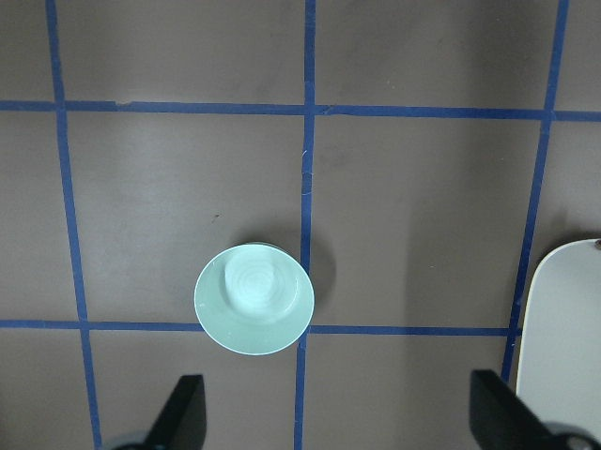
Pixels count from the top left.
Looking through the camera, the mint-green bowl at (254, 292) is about 47.2 cm away.
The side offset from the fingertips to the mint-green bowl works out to 6.5 cm left.
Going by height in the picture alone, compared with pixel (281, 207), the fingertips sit lower.
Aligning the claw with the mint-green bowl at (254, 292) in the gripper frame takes 6.5 cm left and 5.0 cm down.
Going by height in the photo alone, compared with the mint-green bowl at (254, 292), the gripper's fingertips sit lower.
